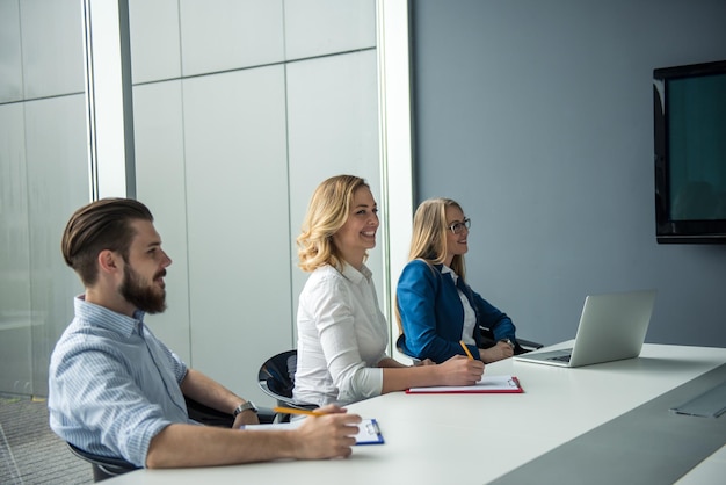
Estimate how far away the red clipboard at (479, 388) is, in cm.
227.0
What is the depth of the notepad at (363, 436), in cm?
178.7
